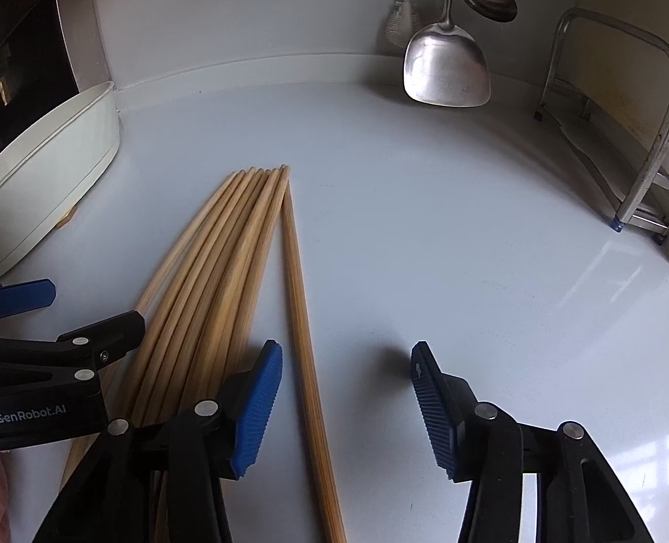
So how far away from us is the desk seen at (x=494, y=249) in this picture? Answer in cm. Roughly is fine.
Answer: 16 cm
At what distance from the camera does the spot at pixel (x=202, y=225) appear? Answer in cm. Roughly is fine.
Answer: 18 cm
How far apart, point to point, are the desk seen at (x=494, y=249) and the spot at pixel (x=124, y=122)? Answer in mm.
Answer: 489 mm
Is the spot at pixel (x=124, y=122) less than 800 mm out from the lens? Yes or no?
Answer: Yes
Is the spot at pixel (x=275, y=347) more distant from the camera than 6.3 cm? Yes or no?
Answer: Yes
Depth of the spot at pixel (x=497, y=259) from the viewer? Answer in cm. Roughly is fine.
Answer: 16 cm
